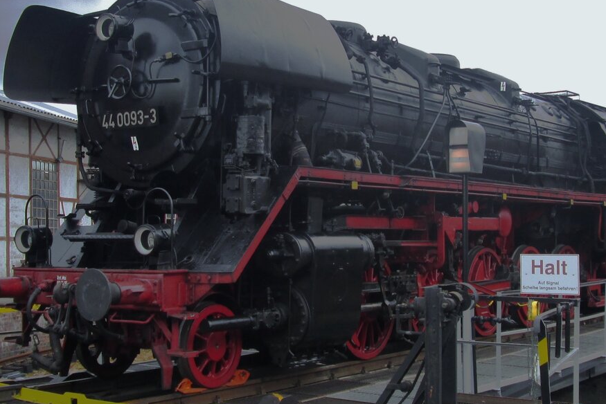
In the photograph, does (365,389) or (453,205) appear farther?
(453,205)

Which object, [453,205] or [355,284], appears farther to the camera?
[453,205]

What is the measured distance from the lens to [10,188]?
710 inches

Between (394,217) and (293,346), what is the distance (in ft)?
7.98

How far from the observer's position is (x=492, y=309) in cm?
1121

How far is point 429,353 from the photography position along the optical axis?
583 centimetres

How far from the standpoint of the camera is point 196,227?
733cm

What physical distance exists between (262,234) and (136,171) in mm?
1623

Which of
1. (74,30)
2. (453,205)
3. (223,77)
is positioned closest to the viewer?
(223,77)

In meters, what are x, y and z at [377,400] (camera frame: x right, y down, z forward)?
(0.65, 1.72, 6.60)

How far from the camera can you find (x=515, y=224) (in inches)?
465

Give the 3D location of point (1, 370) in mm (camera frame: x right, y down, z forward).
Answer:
(-3990, 2234, 10244)

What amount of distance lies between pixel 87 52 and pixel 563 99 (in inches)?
376

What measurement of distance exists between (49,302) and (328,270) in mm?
2673

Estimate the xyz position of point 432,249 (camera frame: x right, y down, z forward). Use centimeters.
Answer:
(165, 60, 964)

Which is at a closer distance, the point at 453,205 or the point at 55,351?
the point at 55,351

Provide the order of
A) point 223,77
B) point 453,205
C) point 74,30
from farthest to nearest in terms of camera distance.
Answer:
point 453,205 → point 74,30 → point 223,77

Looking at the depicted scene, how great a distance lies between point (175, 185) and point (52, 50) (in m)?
2.22

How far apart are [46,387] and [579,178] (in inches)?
398

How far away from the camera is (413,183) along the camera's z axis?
8.82 meters

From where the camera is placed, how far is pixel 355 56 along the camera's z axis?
29.5 ft

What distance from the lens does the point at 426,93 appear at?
32.8 feet

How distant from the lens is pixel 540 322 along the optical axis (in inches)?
221
